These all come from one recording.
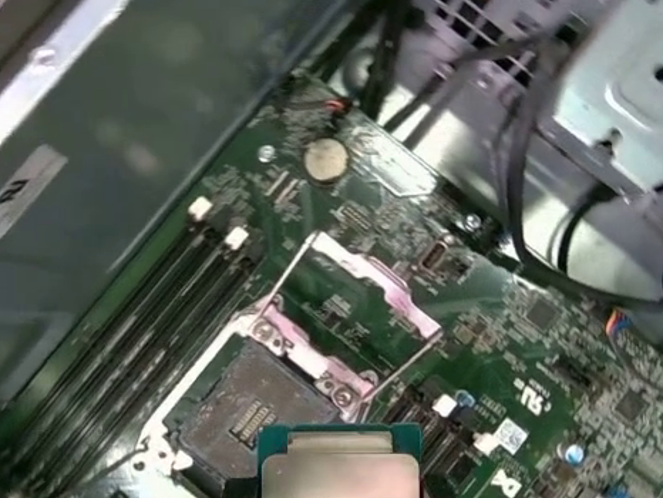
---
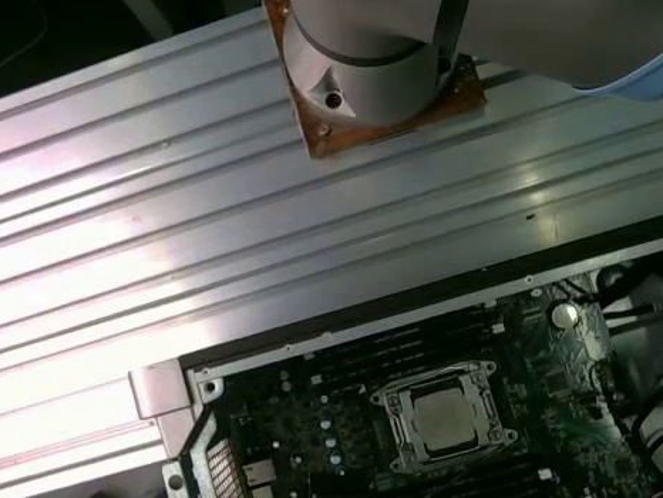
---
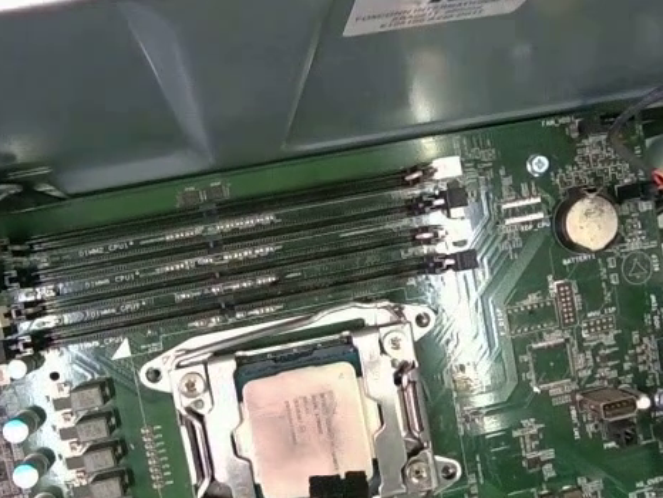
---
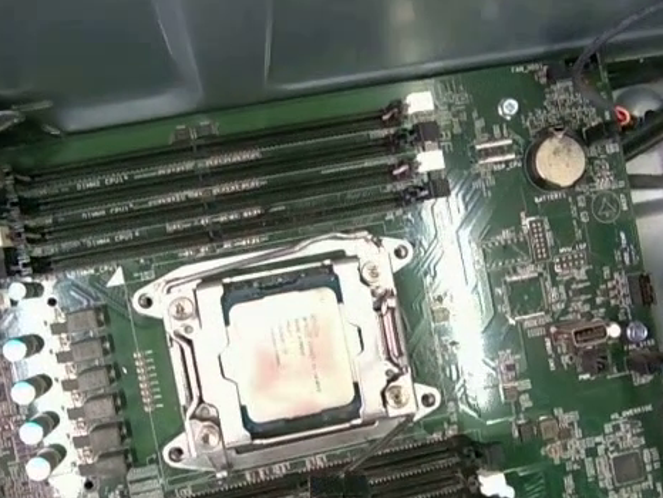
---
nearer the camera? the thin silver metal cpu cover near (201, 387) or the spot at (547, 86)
The thin silver metal cpu cover near (201, 387)

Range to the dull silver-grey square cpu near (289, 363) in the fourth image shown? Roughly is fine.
About 196 mm

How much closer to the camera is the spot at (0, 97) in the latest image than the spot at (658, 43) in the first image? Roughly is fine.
30 mm

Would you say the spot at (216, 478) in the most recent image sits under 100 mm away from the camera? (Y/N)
N

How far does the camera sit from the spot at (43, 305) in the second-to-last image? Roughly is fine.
About 177 mm

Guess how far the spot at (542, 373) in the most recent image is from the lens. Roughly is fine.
About 218 mm

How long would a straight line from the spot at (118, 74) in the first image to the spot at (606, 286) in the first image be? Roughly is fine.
About 241 mm

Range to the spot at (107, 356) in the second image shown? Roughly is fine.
About 501 mm

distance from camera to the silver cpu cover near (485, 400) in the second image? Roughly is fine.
About 443 mm

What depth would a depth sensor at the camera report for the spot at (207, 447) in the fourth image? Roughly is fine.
About 192 mm

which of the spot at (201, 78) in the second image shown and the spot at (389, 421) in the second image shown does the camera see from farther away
The spot at (201, 78) in the second image shown

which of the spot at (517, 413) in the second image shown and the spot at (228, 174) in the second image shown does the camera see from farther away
The spot at (228, 174) in the second image shown

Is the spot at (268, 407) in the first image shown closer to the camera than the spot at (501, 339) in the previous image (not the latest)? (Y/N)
N

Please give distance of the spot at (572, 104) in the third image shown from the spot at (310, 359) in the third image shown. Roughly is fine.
About 122 mm

